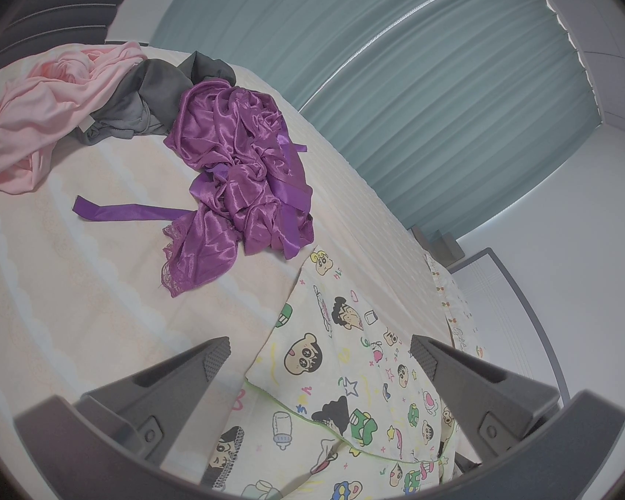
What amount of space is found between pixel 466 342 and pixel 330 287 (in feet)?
2.489

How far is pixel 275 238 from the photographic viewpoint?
8.69 inches

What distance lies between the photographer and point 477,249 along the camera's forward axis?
1220 millimetres

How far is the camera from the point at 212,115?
0.695ft

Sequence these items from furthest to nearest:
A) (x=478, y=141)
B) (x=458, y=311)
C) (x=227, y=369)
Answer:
(x=478, y=141), (x=458, y=311), (x=227, y=369)

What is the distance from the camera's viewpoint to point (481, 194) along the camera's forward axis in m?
1.183

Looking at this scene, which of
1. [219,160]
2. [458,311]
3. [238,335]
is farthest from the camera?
[458,311]

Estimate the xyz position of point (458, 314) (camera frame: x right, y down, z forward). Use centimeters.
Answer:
(68.3, 30.7, 72.6)

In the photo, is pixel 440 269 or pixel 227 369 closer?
pixel 227 369

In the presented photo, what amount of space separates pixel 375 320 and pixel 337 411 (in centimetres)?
18.1

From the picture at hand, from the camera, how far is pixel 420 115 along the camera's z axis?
970 mm

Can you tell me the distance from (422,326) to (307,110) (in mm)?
1367

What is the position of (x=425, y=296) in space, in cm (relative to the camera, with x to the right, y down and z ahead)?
(44.4, 18.6, 67.4)

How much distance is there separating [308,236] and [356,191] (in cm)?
55.4

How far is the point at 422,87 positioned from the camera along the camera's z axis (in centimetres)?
85.9

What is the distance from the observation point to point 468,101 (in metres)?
0.815

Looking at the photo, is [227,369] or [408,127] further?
[408,127]

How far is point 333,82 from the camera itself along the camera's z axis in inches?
37.81

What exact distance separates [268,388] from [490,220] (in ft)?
6.390

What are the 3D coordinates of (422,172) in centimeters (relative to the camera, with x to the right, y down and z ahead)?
(80.1, -56.2, 120.8)

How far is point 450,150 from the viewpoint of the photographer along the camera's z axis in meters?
1.054

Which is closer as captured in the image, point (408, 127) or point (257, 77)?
point (257, 77)

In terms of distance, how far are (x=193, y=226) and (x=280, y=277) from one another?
119 mm
